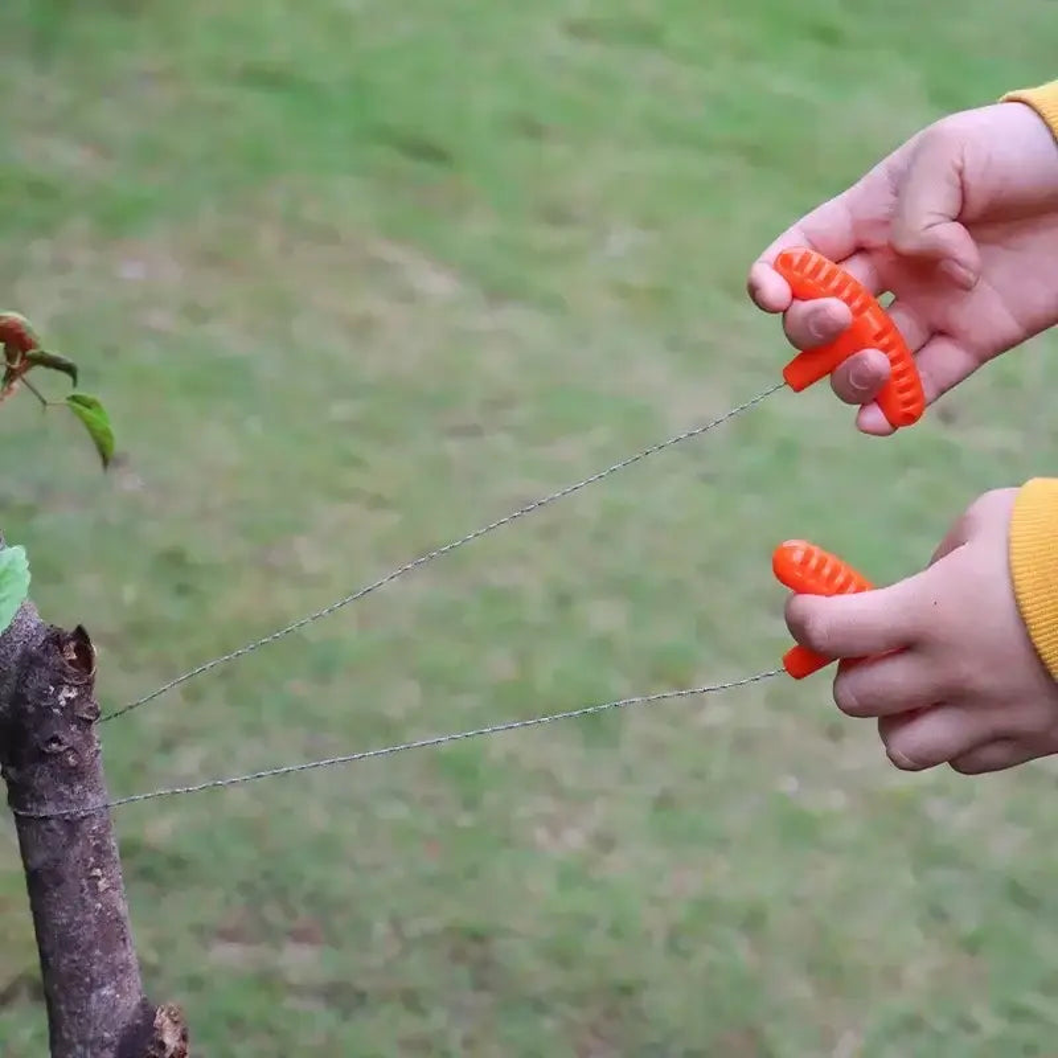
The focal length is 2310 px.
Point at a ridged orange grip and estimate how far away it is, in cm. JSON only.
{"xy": [854, 337], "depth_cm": 84.2}
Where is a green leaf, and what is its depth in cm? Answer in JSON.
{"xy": [94, 423], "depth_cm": 78.9}
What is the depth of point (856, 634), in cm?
78.7
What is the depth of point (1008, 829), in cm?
118.3
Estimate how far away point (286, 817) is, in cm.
114.7
